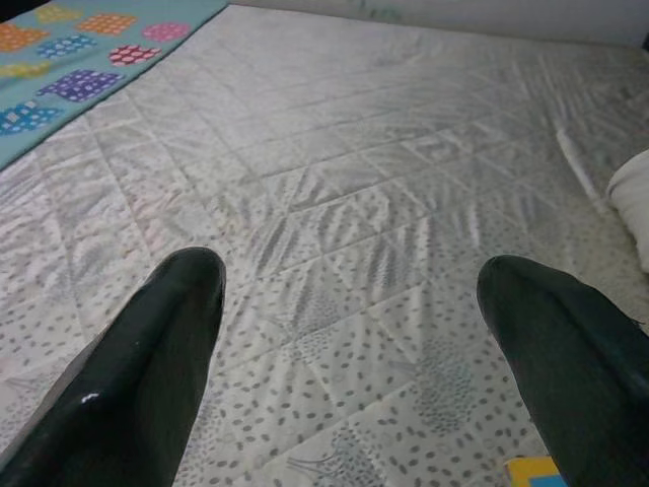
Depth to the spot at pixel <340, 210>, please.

approx. 64 cm

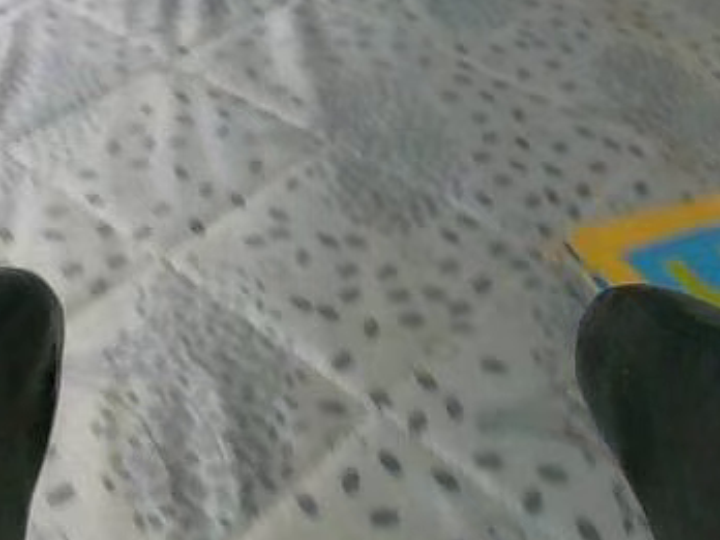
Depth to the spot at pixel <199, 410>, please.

approx. 28 cm

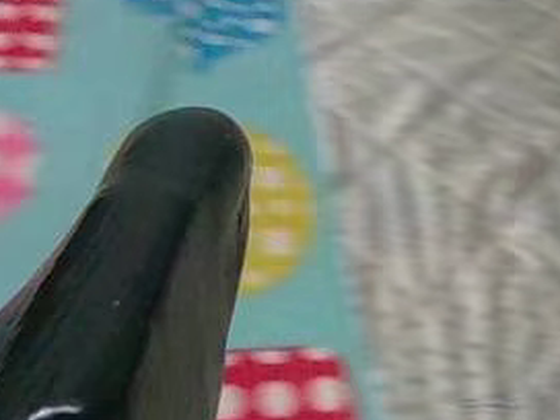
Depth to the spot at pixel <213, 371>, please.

approx. 9 cm

